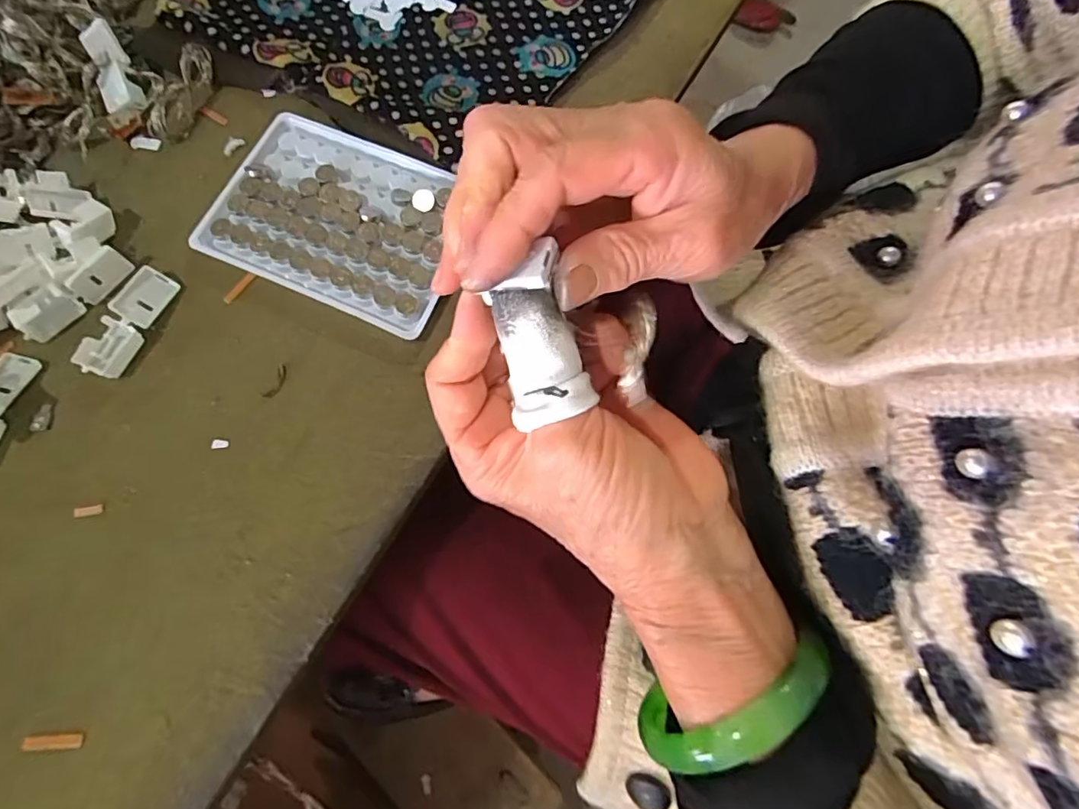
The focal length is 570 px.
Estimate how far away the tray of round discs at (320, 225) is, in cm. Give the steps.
Opposite edges: (205, 213), (434, 310)
True size ≈ 12.9 cm
Apparent size = √((434 − 205)² + (310 − 213)²) = 249 px
Depth = focal length × true size ÷ apparent size = 570 × 12.9 ÷ 249 = 29.5 cm
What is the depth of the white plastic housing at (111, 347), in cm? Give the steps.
Opposite edges: (122, 320), (85, 373)
True size ≈ 3.1 cm
Apparent size = √((122 − 85)² + (373 − 320)²) = 65 px
Depth = focal length × true size ÷ apparent size = 570 × 3.1 ÷ 65 = 27.2 cm
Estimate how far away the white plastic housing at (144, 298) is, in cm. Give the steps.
Opposite edges: (165, 274), (122, 323)
True size ≈ 3.2 cm
Apparent size = √((165 − 122)² + (323 − 274)²) = 65 px
Depth = focal length × true size ÷ apparent size = 570 × 3.2 ÷ 65 = 28.1 cm
